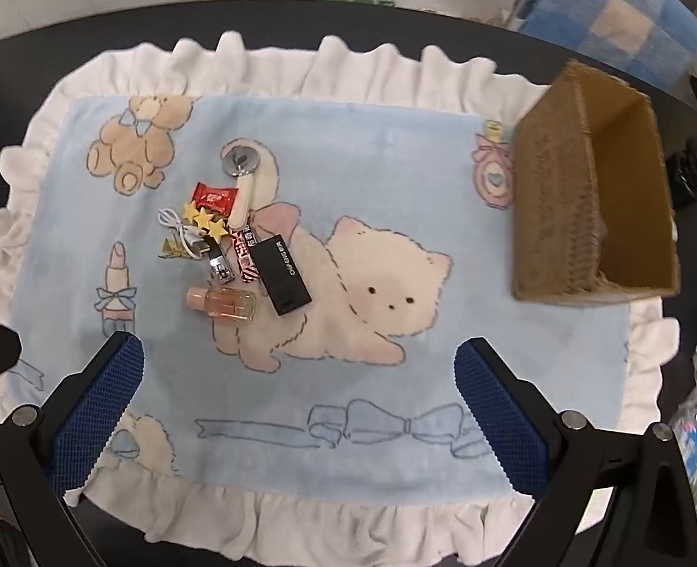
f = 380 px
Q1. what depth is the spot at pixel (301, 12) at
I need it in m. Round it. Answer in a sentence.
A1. The range from the camera to the spot at pixel (301, 12) is 0.39 meters.

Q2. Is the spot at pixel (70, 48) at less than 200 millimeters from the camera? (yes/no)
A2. no

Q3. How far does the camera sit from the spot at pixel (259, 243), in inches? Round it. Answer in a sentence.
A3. From the lens, the spot at pixel (259, 243) is about 13 inches away.

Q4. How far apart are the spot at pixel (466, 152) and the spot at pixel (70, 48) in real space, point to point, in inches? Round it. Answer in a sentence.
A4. Between the spot at pixel (466, 152) and the spot at pixel (70, 48), the distance is 23 inches.

